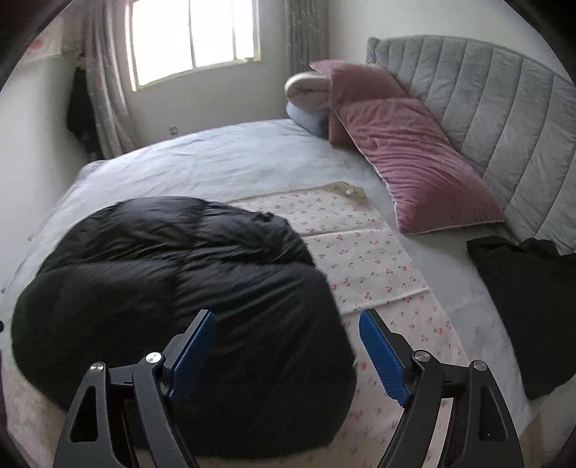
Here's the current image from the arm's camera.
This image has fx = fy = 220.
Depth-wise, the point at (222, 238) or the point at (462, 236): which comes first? The point at (222, 238)
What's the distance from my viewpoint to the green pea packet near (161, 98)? There isn't a green pea packet in this view.
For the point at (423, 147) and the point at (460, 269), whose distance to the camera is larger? The point at (423, 147)
